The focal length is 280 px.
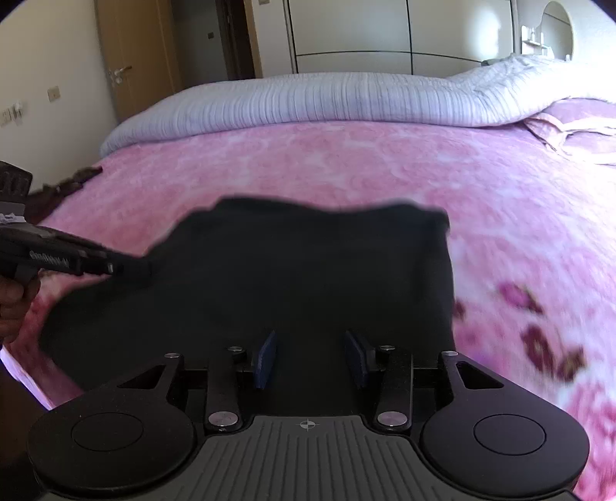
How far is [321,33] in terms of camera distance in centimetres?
157.5

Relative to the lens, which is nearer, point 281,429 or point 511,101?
point 281,429

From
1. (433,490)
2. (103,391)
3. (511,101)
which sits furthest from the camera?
(511,101)

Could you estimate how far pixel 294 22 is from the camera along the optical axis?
154.6 centimetres

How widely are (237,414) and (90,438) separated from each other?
0.035m

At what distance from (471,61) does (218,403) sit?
7.645ft

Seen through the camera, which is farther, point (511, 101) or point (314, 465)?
point (511, 101)

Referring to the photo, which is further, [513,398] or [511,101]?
[511,101]

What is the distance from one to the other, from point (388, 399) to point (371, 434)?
15mm

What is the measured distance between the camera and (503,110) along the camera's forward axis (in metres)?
0.536

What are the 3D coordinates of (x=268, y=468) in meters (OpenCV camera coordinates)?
(-0.006, 0.035, 0.042)

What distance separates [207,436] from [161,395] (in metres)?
0.019

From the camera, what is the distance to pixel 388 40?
150.5 cm

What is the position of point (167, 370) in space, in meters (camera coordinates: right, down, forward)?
(-0.039, 0.028, 0.074)

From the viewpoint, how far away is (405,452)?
4.6 cm

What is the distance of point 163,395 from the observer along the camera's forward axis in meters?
0.060

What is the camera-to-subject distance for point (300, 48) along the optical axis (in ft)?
5.516

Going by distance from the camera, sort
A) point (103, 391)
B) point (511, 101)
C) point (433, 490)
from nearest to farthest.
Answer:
1. point (433, 490)
2. point (103, 391)
3. point (511, 101)

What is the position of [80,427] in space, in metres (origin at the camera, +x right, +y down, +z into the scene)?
(-0.049, 0.034, 0.042)

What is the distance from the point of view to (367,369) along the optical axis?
0.300 feet

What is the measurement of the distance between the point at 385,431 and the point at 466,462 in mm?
20

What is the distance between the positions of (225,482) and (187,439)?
0.014 meters

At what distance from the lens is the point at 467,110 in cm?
54.8
